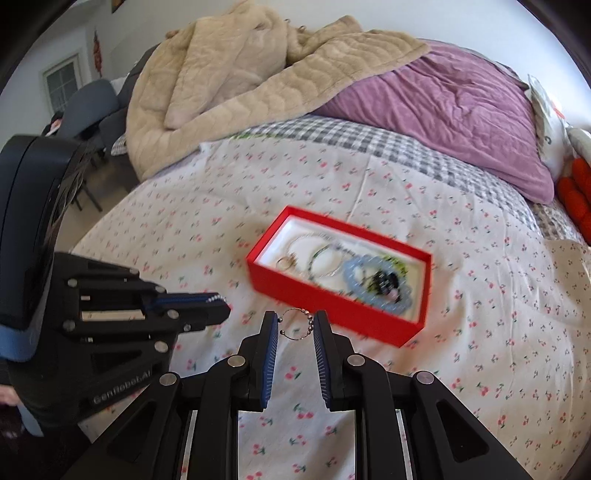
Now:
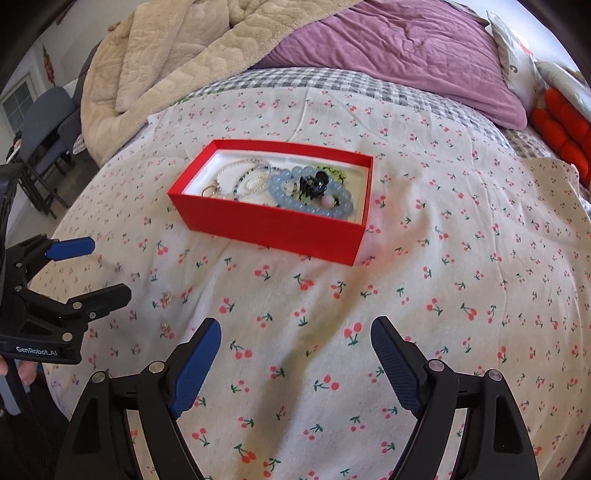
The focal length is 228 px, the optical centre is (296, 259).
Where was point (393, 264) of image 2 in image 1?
[433, 350]
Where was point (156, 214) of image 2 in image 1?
[218, 265]
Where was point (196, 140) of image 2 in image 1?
[258, 189]
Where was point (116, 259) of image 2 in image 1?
hidden
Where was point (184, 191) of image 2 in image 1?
[259, 258]
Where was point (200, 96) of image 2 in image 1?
[259, 137]
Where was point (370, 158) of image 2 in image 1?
[429, 255]
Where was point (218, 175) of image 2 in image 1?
[291, 246]
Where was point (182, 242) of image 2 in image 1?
[247, 303]
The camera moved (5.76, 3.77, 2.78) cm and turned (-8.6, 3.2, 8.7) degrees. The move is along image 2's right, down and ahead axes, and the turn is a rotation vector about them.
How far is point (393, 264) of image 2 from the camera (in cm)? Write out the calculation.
Match in image 1: (433, 350)
Lens distortion: too large to triangulate
Depth ≈ 18.0 cm
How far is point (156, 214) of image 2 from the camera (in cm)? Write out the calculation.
Match in image 1: (218, 265)
Lens distortion: too large to triangulate
Depth ≈ 23.2 cm
